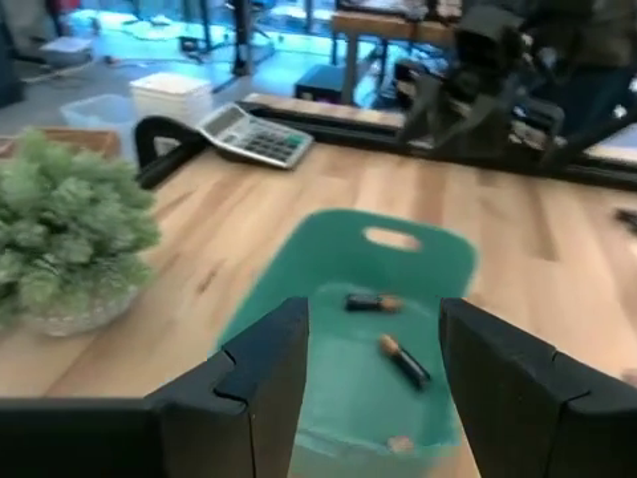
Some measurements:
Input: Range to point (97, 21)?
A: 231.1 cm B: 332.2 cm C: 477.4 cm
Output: C
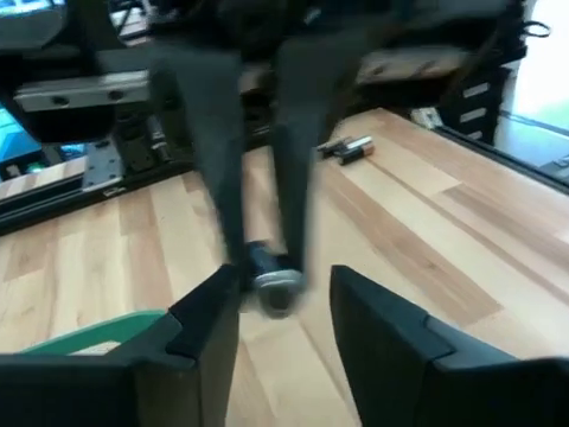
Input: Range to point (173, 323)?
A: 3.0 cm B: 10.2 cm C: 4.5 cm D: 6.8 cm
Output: D
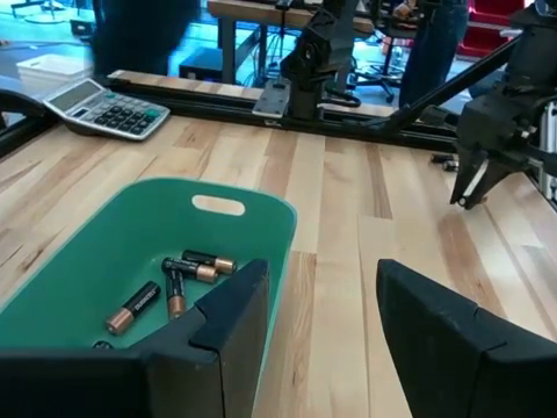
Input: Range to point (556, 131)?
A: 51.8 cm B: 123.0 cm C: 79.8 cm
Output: A
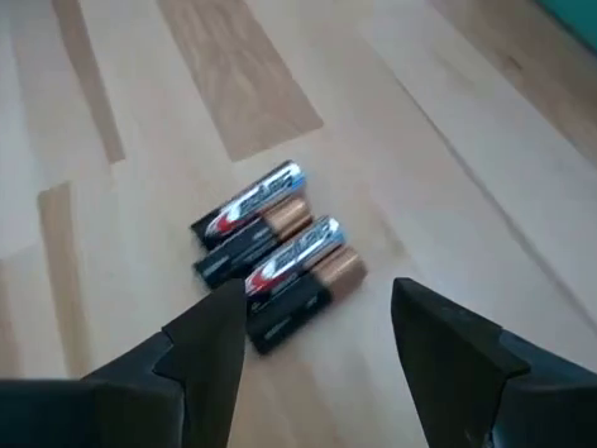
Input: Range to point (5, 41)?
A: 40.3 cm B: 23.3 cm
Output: B
